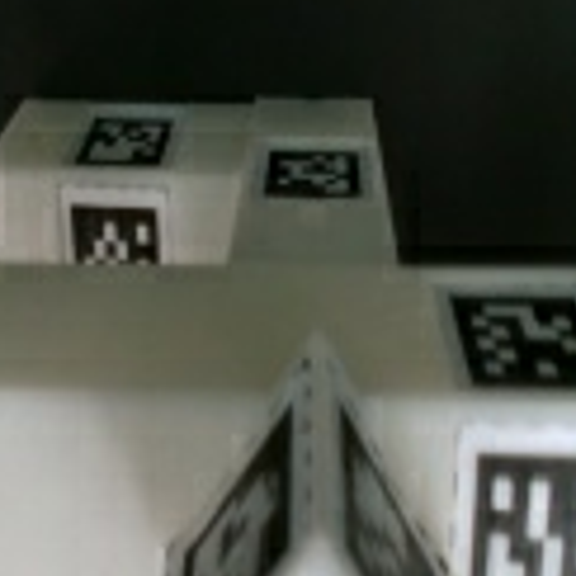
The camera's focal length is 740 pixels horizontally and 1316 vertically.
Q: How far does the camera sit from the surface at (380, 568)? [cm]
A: around 8.2 cm
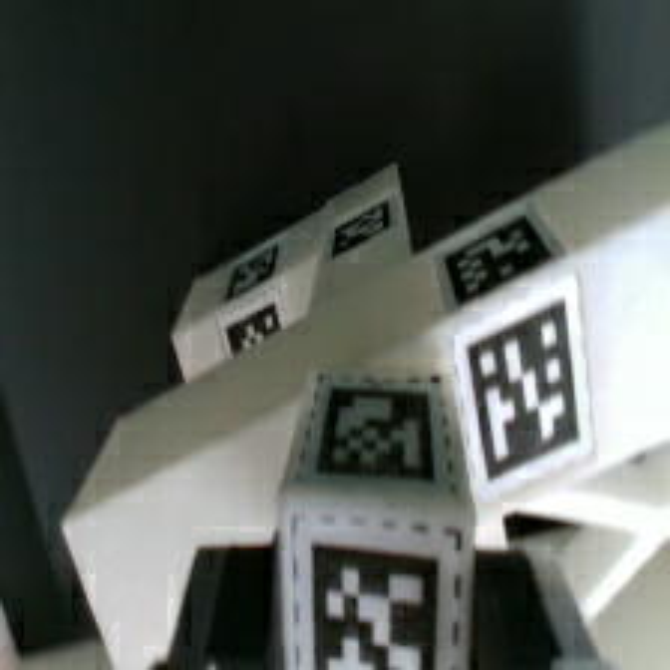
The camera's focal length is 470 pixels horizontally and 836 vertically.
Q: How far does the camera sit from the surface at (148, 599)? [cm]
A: around 11.8 cm
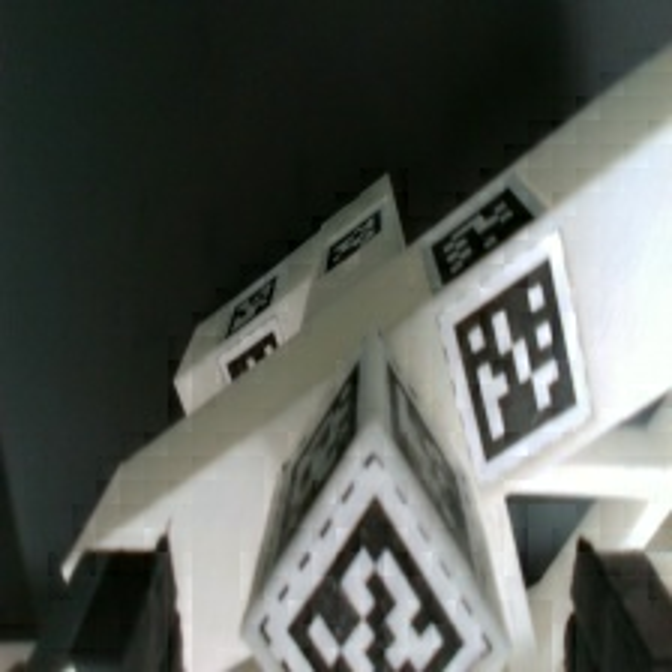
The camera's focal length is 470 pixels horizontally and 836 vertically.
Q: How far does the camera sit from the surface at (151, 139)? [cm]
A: around 19.5 cm
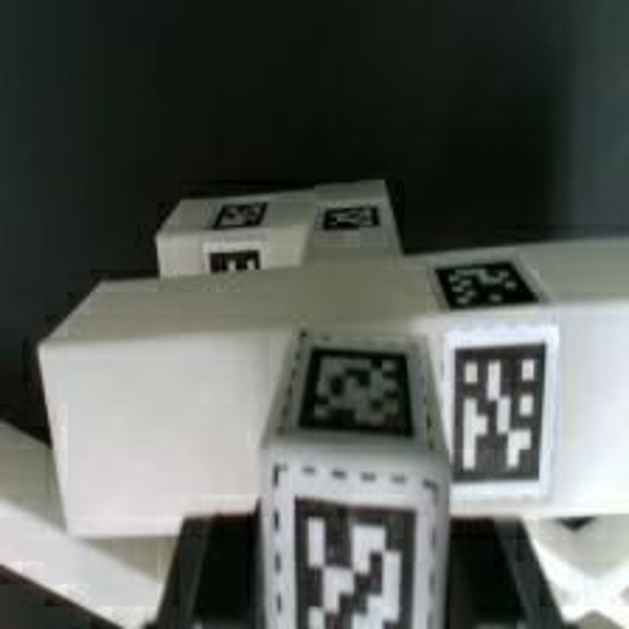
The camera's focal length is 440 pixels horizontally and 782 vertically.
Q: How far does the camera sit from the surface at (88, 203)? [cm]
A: around 20.3 cm
